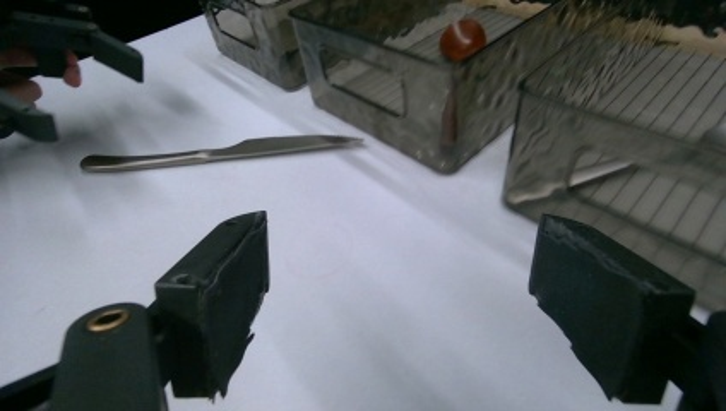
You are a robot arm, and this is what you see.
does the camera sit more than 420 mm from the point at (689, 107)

No.

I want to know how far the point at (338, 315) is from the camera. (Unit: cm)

Approximately 18.5 cm.

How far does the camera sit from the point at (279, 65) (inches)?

Approximately 12.9 in.

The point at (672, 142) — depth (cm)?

Approximately 13.3 cm.

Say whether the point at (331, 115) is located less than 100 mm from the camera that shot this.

No.

